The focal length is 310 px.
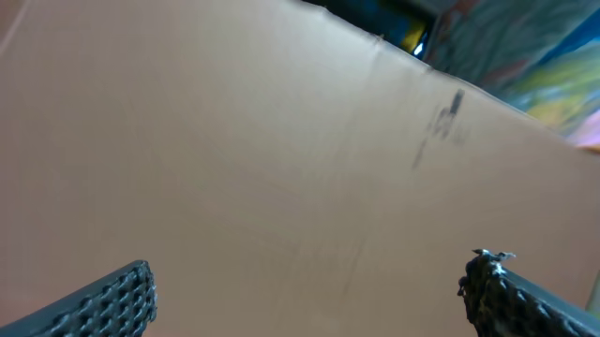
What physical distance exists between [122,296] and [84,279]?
62.9cm

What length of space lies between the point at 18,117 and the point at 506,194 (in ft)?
3.07

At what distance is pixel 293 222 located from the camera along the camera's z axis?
0.61m

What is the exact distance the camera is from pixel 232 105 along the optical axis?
1.842ft

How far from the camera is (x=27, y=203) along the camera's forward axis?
0.54 metres

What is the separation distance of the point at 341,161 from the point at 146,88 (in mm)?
384

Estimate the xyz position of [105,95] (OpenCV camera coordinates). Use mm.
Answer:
(-347, -130, 537)

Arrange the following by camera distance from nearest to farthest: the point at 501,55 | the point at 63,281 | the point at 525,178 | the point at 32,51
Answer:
1. the point at 32,51
2. the point at 63,281
3. the point at 525,178
4. the point at 501,55

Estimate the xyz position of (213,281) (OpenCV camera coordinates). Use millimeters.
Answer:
(-175, 224, 607)

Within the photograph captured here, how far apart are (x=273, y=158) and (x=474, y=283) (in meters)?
0.51

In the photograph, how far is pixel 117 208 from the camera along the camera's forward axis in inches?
22.45

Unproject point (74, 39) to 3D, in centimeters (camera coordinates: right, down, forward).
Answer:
(-38.4, -22.0, 51.1)

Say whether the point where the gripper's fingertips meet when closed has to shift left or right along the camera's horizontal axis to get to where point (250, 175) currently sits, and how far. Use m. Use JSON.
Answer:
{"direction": "left", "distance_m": 0.096}

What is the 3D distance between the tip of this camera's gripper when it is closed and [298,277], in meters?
0.56

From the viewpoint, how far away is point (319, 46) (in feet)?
1.84

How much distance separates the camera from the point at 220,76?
55.0 cm

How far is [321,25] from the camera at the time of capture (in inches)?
21.81

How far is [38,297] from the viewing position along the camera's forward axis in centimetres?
54.0

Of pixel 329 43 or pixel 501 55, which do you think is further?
pixel 501 55

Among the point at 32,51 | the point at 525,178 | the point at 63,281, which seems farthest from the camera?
the point at 525,178

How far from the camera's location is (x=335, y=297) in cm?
63.6

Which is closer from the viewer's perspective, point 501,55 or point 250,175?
point 250,175

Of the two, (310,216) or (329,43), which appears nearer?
(329,43)

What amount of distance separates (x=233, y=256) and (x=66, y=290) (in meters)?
0.31

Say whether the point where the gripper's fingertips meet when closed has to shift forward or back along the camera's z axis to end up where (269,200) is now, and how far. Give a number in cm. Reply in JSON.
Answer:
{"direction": "forward", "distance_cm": 50.7}

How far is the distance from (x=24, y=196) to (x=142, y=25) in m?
0.37

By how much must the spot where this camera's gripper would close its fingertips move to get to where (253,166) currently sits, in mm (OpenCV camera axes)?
(-90, -39, 494)
